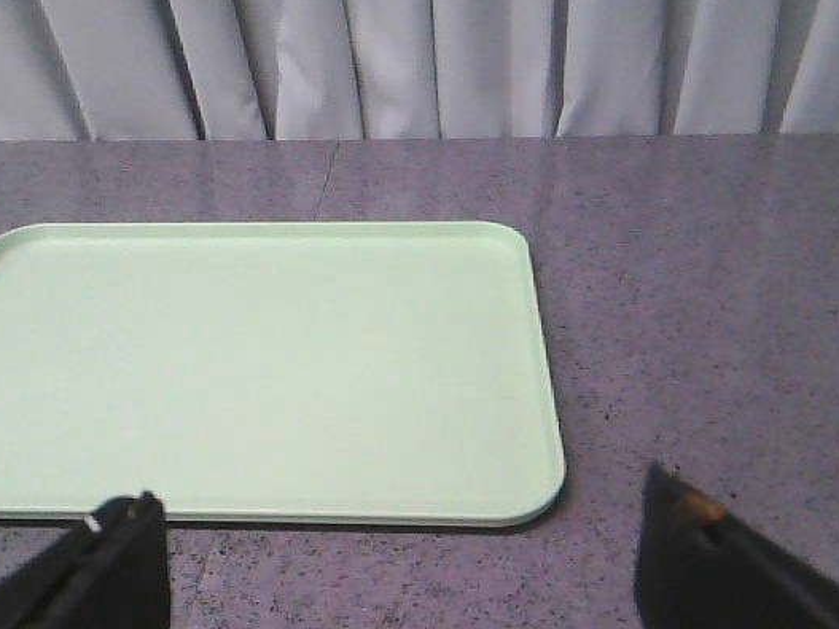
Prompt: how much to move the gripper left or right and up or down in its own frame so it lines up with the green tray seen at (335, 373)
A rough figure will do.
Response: left: 3cm, down: 11cm

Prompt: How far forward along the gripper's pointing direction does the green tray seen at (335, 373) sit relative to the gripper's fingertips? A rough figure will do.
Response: 31cm

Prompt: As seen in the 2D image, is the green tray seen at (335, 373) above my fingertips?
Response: yes

